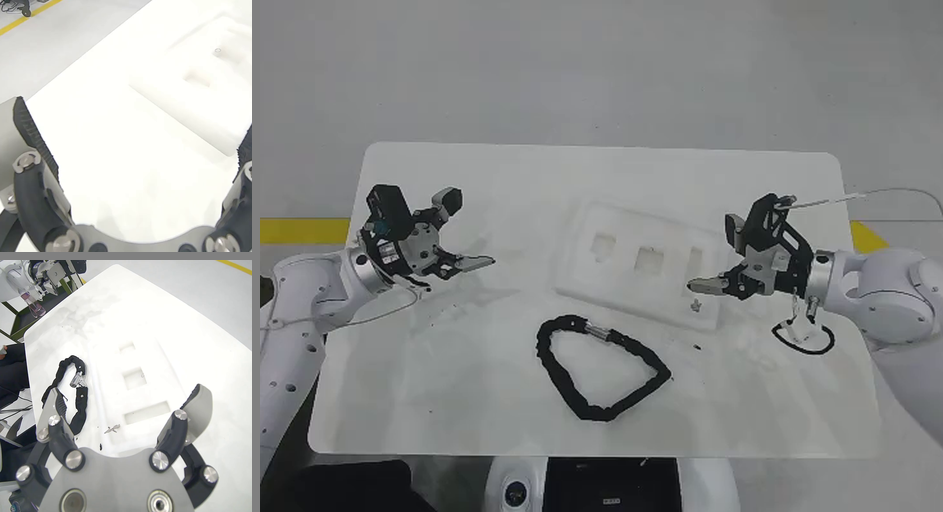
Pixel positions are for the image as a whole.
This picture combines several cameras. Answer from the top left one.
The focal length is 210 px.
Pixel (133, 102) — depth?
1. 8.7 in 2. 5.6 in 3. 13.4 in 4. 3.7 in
3.

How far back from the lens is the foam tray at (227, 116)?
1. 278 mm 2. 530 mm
1.

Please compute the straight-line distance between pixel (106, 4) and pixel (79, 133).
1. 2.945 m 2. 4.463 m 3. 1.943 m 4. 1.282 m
3.

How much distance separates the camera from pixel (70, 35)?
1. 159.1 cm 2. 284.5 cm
1.

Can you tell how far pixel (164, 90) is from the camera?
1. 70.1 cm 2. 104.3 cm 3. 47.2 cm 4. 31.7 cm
4.

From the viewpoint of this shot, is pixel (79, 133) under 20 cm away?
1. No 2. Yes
1.

